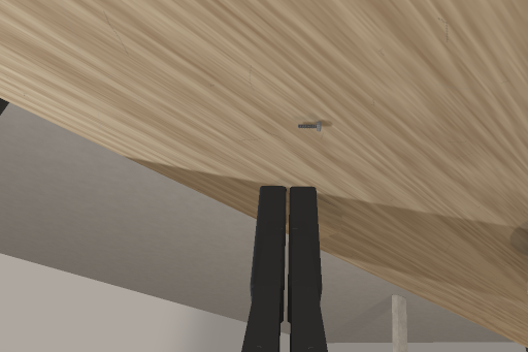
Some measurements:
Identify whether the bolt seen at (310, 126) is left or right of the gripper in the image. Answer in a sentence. Aligning the TCP with the bolt seen at (310, 126) requires a shift to the right.
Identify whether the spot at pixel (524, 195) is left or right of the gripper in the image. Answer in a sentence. Aligning the TCP with the spot at pixel (524, 195) requires a shift to the right.
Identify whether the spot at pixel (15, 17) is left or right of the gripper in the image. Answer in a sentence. Aligning the TCP with the spot at pixel (15, 17) requires a shift to the left.
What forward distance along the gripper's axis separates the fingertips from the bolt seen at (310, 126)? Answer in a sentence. In the pointing direction, the distance still to close between the jaws and the bolt seen at (310, 126) is 138 mm.
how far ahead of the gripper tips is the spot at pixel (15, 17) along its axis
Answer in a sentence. In the gripper's forward direction, the gap from the tips to the spot at pixel (15, 17) measures 144 mm.
